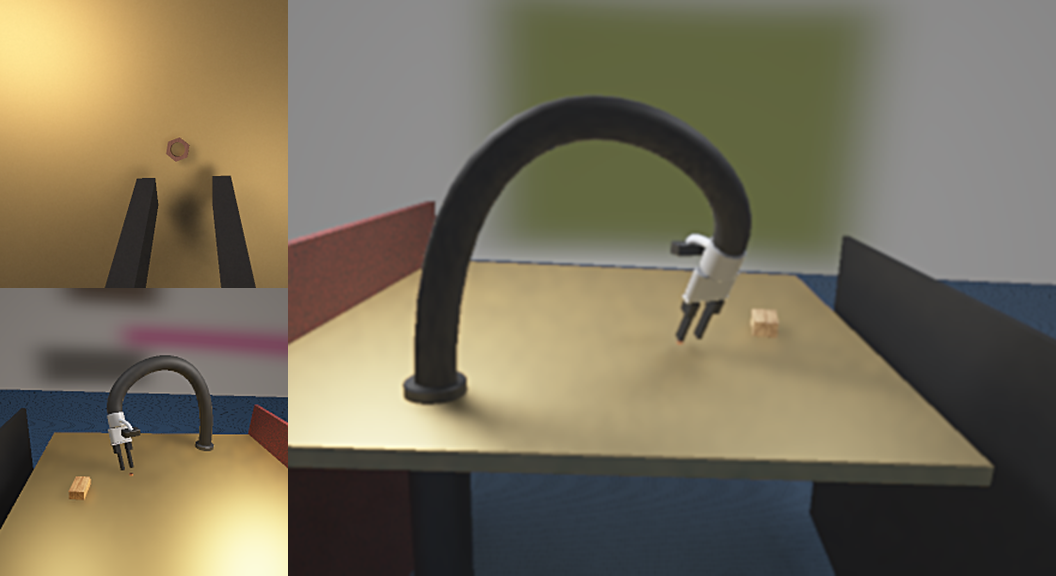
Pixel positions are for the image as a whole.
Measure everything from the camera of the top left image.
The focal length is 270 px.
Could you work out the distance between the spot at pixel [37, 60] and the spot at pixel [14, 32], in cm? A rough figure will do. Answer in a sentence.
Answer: The Euclidean distance from the spot at pixel [37, 60] to the spot at pixel [14, 32] measures 2 cm.
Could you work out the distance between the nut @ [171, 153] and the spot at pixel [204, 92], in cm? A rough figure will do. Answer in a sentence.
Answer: The Euclidean distance from the nut @ [171, 153] to the spot at pixel [204, 92] measures 4 cm.
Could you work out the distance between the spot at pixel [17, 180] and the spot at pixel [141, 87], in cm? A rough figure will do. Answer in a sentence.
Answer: The Euclidean distance from the spot at pixel [17, 180] to the spot at pixel [141, 87] measures 10 cm.
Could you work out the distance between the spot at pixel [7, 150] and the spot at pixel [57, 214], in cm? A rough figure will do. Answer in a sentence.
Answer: The Euclidean distance from the spot at pixel [7, 150] to the spot at pixel [57, 214] measures 5 cm.
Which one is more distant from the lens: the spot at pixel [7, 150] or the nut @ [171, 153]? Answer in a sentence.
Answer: Of the spot at pixel [7, 150] and the nut @ [171, 153], the more distant from the viewpoint is the spot at pixel [7, 150].
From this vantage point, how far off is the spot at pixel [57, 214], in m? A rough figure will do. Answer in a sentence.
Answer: The spot at pixel [57, 214] has a depth from the camera of 0.18 m.
